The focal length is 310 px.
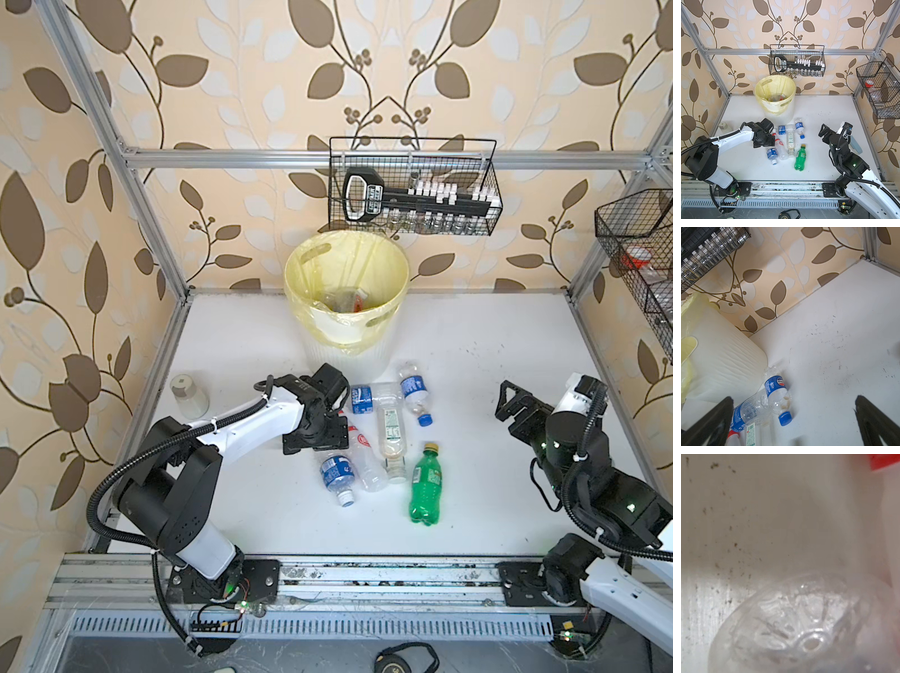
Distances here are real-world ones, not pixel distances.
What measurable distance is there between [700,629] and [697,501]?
50 millimetres

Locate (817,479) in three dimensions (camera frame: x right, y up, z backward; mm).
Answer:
(10, 28, -109)

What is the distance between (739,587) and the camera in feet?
0.400

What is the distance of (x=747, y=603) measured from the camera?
4.86 inches

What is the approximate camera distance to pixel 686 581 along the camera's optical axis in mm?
119

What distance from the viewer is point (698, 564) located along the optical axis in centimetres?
11.7

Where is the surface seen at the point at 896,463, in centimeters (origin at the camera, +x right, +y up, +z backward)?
(3.0, 2.7, -8.7)

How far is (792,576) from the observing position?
0.400ft

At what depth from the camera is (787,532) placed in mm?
115

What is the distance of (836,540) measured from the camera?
0.387 ft

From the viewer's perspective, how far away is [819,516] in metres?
0.114

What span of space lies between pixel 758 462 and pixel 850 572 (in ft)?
0.177

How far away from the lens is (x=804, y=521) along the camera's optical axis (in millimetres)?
114

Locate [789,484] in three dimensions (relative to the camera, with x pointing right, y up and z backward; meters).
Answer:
(0.000, 0.027, -0.109)
